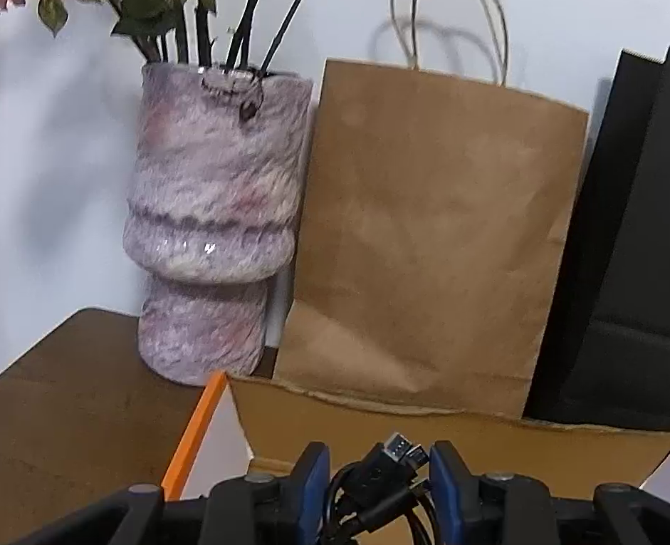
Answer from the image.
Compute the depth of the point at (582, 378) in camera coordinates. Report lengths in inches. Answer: 14.0
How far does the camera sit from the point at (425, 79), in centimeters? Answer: 37.3
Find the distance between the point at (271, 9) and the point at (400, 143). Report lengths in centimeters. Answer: 16.9
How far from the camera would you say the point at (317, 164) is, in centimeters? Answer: 41.2
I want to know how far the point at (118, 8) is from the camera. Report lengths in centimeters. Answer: 30.8
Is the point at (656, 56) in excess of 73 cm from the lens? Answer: no
